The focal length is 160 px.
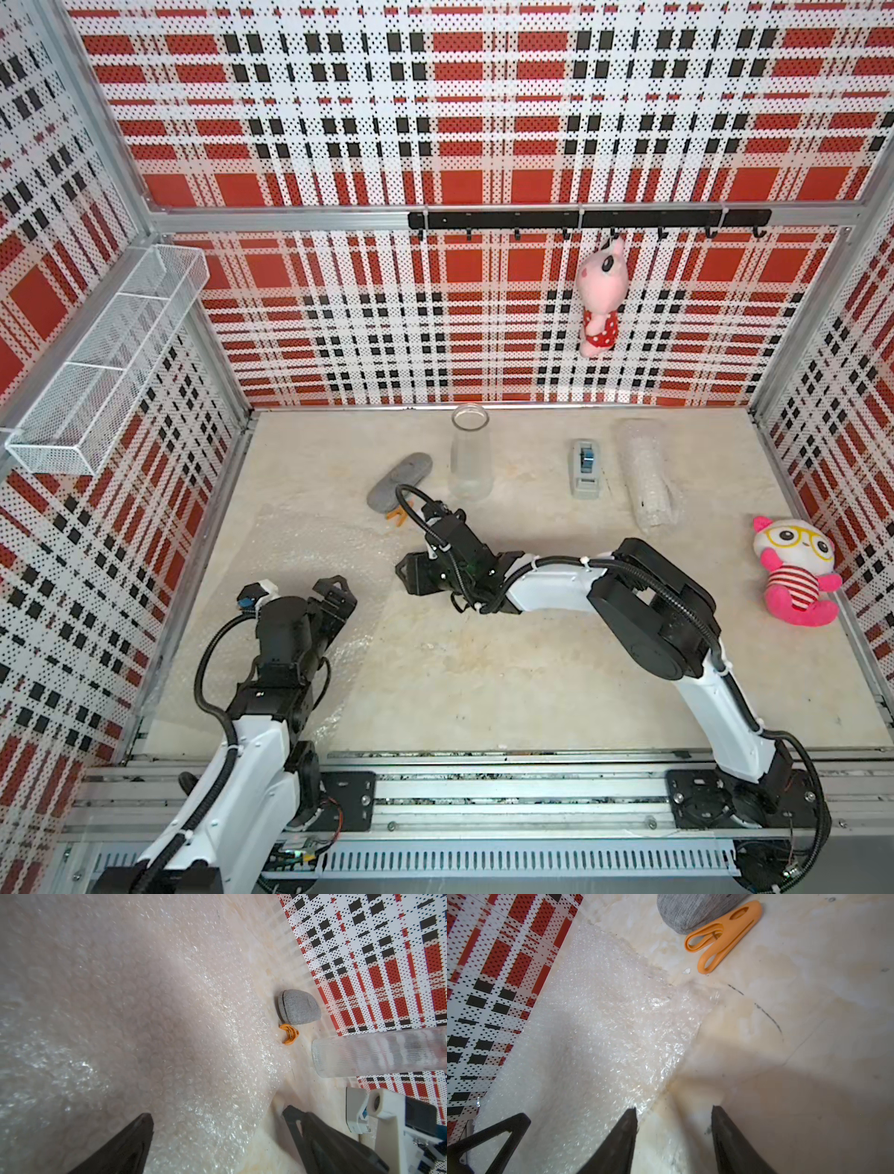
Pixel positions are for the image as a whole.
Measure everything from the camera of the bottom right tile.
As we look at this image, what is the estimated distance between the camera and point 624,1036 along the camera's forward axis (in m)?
0.155

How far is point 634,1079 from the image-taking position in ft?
0.447

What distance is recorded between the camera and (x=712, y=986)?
0.122 metres

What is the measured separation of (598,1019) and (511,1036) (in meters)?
0.349

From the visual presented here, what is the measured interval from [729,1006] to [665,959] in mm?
82

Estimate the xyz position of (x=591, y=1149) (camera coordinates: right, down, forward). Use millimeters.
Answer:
(-74, 101, 143)

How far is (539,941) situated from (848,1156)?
1.762ft

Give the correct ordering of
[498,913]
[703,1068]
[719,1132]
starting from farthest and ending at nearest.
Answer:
[498,913] → [703,1068] → [719,1132]

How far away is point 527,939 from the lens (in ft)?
1.124

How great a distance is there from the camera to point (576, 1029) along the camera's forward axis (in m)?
0.206

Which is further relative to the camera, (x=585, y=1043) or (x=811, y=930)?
(x=585, y=1043)

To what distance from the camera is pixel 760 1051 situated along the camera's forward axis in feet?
0.318

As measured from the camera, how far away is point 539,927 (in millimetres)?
350

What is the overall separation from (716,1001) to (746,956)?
0.123 ft

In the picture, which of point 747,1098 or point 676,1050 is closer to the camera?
point 747,1098

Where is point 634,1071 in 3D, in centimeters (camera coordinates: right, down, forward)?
(-3.2, 3.3, 13.8)

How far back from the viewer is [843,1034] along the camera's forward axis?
8.0 cm
